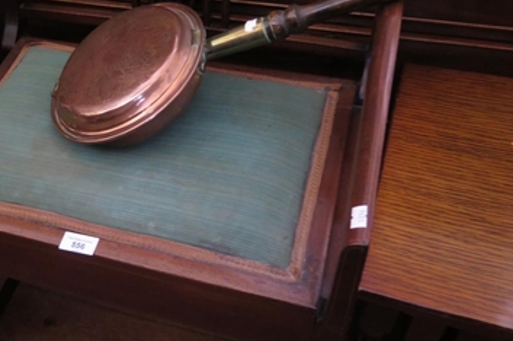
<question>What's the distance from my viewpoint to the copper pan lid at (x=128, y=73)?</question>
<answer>116.2 centimetres</answer>
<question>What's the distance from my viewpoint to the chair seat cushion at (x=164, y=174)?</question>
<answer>114.6 centimetres</answer>
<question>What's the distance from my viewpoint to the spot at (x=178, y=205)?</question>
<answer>112.1 centimetres</answer>
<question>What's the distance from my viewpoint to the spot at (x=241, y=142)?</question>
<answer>116.0 centimetres</answer>
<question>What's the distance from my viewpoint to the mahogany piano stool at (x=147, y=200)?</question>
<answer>113.2 centimetres</answer>
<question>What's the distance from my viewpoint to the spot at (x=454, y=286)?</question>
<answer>104.9 centimetres</answer>
